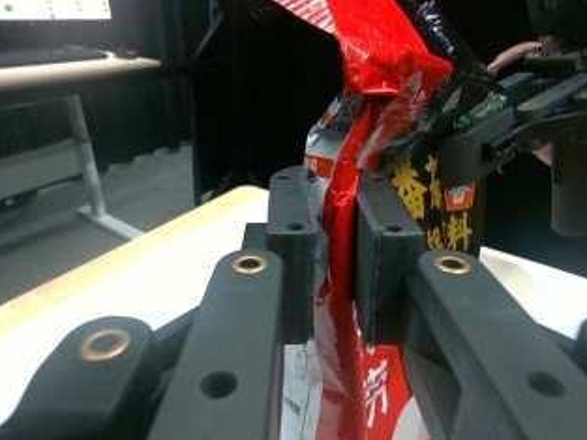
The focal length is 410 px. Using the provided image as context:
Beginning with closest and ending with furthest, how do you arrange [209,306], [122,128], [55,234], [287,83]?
[209,306] < [287,83] < [55,234] < [122,128]

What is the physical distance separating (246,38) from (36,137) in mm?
1230

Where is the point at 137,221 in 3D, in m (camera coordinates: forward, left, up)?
(1.901, 0.723, -0.009)

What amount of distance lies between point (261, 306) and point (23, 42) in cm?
201.5

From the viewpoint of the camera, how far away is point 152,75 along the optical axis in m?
1.295

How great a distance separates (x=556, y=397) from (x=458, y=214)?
150mm

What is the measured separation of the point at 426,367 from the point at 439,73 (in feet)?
0.271

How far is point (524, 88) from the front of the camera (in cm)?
20.9

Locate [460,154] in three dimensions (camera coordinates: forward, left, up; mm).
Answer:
(161, -67, 26)

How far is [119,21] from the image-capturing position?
2.109 meters

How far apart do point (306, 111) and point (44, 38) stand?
1.177 metres

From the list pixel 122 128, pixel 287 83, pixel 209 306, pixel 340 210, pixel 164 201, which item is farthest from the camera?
pixel 122 128

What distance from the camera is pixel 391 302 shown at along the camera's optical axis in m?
0.082

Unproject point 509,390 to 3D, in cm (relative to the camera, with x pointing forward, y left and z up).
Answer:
(4.6, -2.5, -2.0)

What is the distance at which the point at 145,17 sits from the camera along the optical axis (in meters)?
2.231

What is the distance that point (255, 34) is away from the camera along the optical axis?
1446 mm

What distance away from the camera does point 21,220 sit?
1914mm

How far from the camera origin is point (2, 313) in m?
0.436

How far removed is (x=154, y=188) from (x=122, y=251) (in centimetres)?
178.7

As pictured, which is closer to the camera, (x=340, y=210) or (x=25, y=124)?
(x=340, y=210)

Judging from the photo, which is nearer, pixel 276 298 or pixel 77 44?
pixel 276 298

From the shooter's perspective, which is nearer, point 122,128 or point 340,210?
point 340,210

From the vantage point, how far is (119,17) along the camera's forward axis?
2.104 meters
